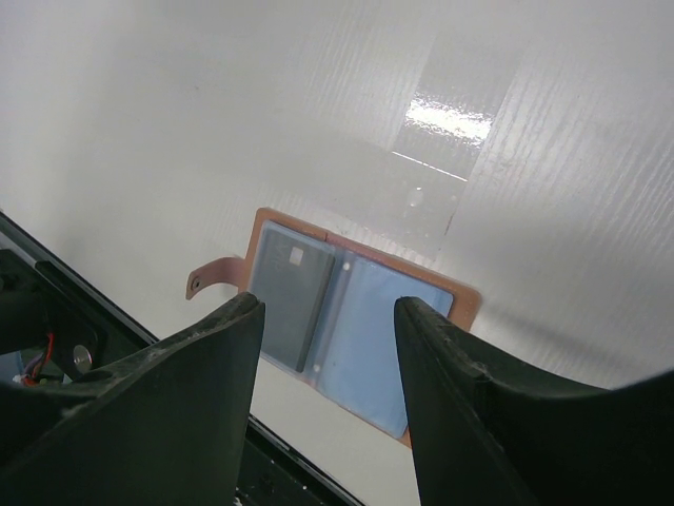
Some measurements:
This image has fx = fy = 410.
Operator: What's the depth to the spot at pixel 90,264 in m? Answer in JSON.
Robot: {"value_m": 0.397}
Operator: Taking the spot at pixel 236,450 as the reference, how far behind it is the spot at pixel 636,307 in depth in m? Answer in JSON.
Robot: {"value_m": 0.083}
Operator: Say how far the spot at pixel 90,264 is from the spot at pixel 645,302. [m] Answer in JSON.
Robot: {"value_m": 0.434}
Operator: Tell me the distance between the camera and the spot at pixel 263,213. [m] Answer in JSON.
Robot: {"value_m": 0.290}
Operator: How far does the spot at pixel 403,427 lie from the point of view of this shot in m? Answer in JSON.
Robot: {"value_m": 0.249}
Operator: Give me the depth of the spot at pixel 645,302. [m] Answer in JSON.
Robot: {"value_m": 0.193}
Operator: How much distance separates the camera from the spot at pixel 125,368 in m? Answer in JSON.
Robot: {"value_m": 0.077}
